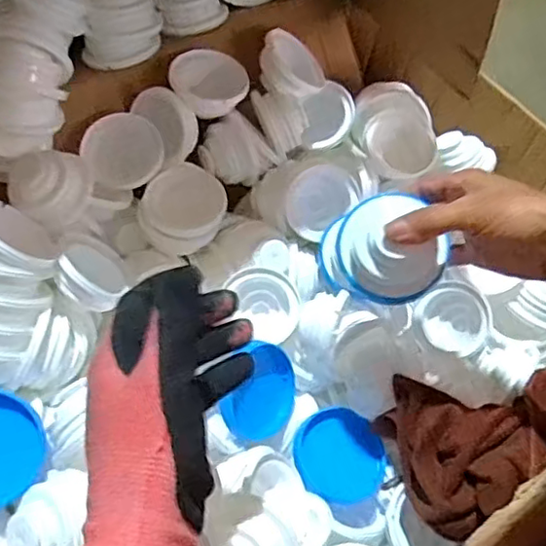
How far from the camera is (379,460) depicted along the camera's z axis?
0.540m

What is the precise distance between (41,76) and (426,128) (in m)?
0.361

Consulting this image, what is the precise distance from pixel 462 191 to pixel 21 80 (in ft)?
1.147

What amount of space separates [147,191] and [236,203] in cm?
9.6

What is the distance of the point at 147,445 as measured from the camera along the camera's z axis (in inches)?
10.04

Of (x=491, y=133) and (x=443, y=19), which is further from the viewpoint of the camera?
(x=491, y=133)

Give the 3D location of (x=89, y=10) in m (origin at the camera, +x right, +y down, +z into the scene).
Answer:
(-0.164, -0.234, 0.553)

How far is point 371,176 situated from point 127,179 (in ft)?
0.771

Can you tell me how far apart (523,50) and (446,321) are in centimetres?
90.2

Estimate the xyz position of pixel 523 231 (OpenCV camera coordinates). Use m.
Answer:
(0.158, -0.026, 0.395)

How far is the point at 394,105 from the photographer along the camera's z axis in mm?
627

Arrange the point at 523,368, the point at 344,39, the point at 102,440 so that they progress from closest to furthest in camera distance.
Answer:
1. the point at 102,440
2. the point at 523,368
3. the point at 344,39

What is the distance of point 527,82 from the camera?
4.150ft

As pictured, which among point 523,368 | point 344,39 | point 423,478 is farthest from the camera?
point 344,39

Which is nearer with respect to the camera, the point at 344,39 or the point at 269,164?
the point at 269,164

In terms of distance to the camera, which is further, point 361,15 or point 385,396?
point 361,15

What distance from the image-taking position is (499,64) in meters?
1.289

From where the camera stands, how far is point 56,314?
0.490 m

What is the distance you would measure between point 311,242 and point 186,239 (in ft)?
0.395

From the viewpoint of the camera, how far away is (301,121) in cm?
60.7

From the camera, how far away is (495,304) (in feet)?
1.917

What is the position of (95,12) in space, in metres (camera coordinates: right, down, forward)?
(-0.158, -0.233, 0.553)

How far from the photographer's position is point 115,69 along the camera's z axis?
0.574m
